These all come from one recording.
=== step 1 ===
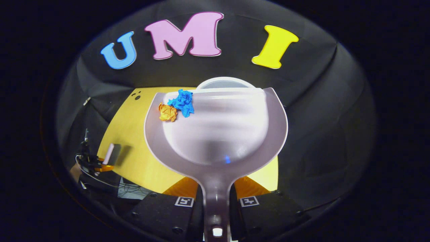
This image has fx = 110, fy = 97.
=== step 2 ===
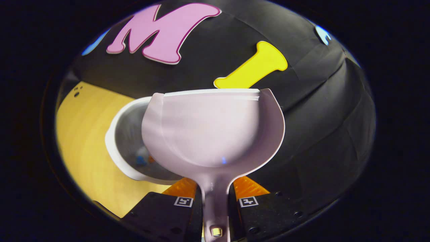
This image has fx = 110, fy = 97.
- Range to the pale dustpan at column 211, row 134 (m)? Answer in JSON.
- {"answer_m": 0.159}
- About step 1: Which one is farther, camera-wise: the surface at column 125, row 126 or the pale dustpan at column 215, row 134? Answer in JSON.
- {"answer": "surface at column 125, row 126"}
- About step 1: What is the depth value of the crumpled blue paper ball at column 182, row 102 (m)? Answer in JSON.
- {"answer_m": 0.168}
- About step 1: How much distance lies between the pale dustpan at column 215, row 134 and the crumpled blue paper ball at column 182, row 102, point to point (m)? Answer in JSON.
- {"answer_m": 0.079}
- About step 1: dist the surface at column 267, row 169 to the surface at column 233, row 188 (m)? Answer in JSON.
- {"answer_m": 0.223}
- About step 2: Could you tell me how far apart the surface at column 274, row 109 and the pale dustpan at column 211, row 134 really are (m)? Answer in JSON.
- {"answer_m": 0.107}
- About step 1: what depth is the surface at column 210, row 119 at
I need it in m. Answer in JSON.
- {"answer_m": 0.172}
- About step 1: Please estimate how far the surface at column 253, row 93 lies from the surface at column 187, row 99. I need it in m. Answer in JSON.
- {"answer_m": 0.113}
